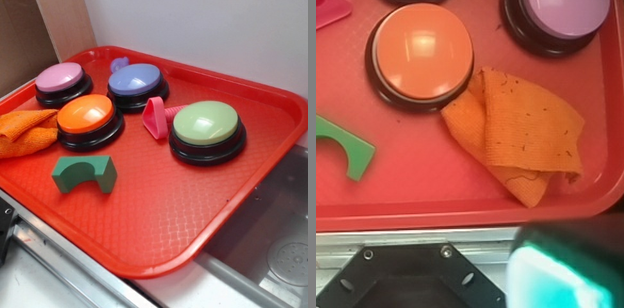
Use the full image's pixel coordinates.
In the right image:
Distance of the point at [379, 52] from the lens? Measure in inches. 9.8
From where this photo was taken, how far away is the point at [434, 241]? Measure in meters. 0.280
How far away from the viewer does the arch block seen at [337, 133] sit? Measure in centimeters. 24.3
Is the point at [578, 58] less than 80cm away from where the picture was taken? Yes
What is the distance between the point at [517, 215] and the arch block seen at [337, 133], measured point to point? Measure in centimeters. 15.4
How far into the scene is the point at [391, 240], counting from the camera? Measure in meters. 0.273
